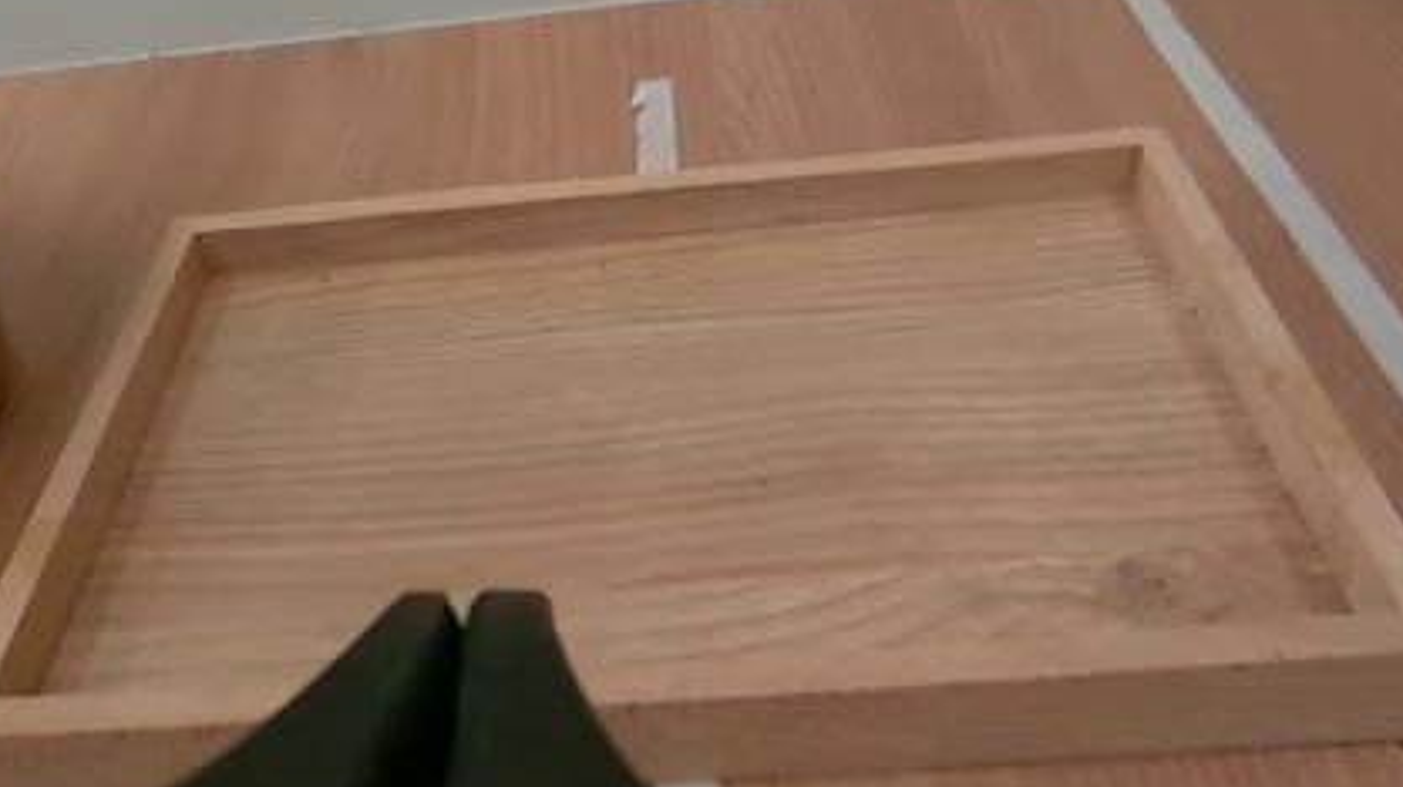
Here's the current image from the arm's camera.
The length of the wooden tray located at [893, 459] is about 260 millimetres.
